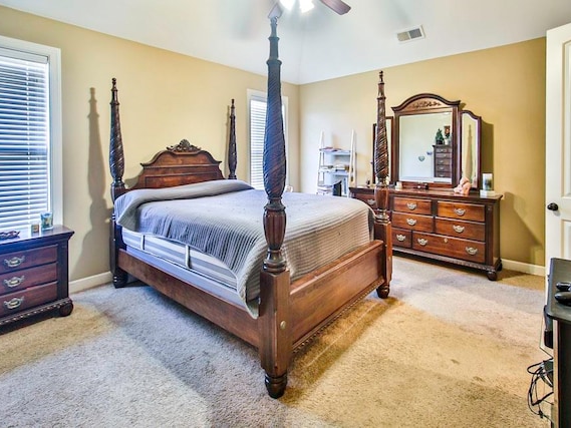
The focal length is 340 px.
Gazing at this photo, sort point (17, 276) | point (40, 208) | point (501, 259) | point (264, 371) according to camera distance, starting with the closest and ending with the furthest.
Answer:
point (264, 371) < point (17, 276) < point (40, 208) < point (501, 259)

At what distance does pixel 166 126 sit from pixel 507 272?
4.21 meters

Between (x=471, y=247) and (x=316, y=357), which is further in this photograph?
(x=471, y=247)

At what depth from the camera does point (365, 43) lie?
13.9ft

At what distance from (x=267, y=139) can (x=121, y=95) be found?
2.51m

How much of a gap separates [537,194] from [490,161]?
592 mm

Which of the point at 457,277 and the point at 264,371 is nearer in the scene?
the point at 264,371

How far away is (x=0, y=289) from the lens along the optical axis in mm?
2501

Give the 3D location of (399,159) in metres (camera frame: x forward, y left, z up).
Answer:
(4.46, -1.52, 0.72)

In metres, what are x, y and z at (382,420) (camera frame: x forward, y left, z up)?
(1.65, -0.48, -1.02)

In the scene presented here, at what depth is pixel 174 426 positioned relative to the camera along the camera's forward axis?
1635 mm

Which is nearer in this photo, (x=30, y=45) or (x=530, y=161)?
(x=30, y=45)

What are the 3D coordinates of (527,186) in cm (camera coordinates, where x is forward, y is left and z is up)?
(360, -262, 29)

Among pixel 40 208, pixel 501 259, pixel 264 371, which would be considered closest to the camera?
pixel 264 371

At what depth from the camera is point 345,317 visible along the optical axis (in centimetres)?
275

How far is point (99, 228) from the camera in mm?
3523

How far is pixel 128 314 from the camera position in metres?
2.85

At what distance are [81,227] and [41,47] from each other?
1.63m

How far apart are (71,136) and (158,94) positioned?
1042mm

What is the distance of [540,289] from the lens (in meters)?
3.22

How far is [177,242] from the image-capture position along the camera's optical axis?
2602 millimetres

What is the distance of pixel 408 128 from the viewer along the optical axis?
4.34 metres

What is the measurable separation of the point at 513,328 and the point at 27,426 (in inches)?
121
